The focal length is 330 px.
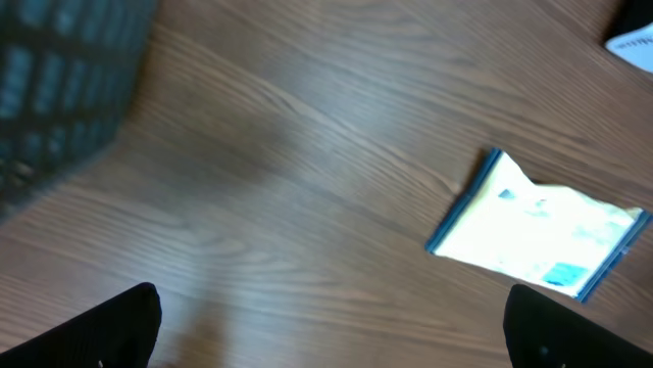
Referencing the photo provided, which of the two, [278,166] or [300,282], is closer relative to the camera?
[278,166]

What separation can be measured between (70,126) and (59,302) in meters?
0.250

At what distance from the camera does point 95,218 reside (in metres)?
0.318

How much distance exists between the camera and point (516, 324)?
84 millimetres

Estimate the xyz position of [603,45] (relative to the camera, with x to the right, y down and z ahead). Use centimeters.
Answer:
(31.4, -15.9, 37.3)

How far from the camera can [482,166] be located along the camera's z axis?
38.2cm

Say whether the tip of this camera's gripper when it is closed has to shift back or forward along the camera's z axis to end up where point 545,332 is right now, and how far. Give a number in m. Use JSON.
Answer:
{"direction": "back", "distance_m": 0.022}

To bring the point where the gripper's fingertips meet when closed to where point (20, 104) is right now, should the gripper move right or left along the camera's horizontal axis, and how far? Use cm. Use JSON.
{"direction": "left", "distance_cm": 12.3}

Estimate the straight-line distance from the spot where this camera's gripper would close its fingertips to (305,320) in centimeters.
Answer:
32.0

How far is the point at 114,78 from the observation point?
22.5 cm

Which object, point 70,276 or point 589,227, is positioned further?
point 589,227

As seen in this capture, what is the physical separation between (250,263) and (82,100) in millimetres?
226

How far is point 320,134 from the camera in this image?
0.339 m

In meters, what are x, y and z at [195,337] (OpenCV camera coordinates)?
(-0.148, 0.171, 0.368)

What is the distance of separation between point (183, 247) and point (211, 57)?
190 mm

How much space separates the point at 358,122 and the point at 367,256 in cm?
15.3

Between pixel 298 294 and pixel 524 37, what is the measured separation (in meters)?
0.377

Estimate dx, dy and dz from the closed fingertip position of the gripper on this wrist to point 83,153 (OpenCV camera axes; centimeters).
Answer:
(-15.7, -5.4, 11.6)

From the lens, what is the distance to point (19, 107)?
0.132 m

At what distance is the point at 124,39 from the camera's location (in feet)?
0.739

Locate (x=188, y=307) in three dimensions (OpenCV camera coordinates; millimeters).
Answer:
(-152, 132, 358)

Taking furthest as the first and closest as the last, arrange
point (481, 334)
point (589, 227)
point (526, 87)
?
point (481, 334) → point (589, 227) → point (526, 87)

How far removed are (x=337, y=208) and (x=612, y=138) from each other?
14.05 inches

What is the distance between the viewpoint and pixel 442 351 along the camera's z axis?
44.0 cm

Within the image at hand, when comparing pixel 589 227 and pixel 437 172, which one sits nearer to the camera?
pixel 437 172

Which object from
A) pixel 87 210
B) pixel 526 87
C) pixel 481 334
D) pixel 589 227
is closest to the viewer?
pixel 87 210

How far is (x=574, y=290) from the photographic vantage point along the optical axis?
44.0 centimetres
